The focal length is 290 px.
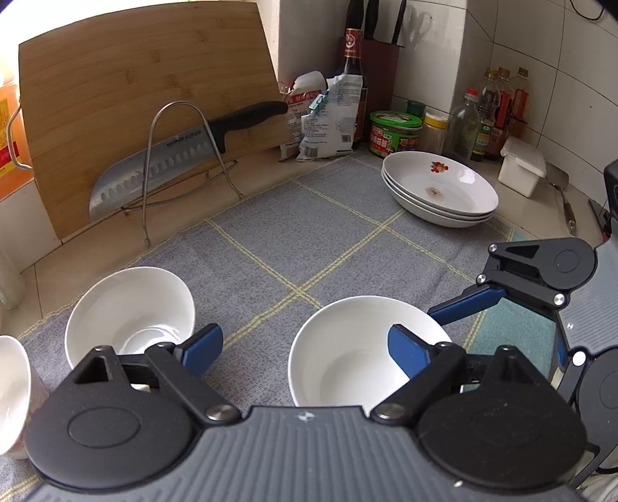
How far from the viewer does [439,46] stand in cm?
42.0

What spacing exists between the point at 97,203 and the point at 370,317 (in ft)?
0.947

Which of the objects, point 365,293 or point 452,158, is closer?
point 365,293

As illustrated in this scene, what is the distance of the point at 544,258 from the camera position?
132 mm

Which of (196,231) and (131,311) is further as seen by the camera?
(196,231)

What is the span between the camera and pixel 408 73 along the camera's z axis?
504mm

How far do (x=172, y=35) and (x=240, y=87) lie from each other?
12.5 cm

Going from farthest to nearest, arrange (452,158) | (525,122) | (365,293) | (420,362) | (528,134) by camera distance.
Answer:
1. (528,134)
2. (525,122)
3. (452,158)
4. (365,293)
5. (420,362)

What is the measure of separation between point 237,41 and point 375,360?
0.425 m

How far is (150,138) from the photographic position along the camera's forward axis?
0.254 meters

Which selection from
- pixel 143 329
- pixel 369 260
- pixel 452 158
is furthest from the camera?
pixel 452 158

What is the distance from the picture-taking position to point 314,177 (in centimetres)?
43.0

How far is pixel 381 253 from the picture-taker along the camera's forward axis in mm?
310

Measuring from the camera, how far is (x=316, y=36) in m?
0.441

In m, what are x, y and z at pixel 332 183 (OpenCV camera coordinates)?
(0.040, -0.112, 0.419)

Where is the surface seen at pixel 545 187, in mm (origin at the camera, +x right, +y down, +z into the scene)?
(632, -187, 544)

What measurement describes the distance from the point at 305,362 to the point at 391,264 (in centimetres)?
16.4

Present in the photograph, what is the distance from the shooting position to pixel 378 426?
5.2 cm

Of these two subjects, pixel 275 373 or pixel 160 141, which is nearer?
pixel 275 373

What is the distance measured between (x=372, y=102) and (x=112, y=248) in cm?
52.1

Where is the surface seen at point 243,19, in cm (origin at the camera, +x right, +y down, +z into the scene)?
(-9.1, -35.1, 30.6)

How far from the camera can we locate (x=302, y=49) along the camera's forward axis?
441 millimetres

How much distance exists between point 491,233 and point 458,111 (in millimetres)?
279
